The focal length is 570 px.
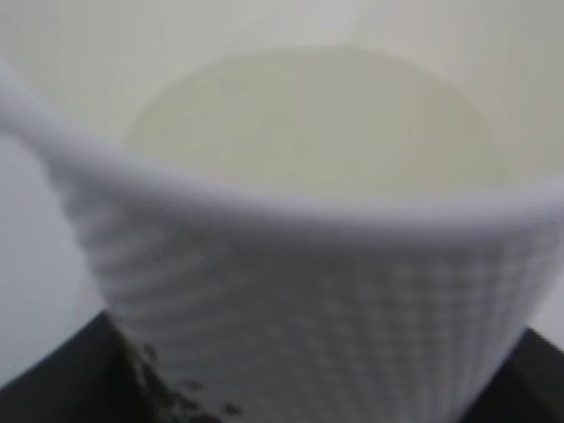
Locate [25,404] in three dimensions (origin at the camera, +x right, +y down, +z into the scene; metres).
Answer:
(-0.032, 0.024, 0.074)

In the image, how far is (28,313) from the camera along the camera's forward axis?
0.533ft

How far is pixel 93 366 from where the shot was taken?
84 mm

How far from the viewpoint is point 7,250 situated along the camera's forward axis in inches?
7.02

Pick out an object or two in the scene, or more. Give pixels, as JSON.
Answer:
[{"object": "paper cup", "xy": [316, 174]}]

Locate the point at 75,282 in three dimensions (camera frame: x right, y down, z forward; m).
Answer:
(-0.060, 0.020, 0.170)

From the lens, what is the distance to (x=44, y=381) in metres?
0.079

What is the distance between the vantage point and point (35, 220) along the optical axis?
18.7 cm

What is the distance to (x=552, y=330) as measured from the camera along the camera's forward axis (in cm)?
16.6

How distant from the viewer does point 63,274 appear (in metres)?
0.172

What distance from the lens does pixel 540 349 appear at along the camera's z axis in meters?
0.086
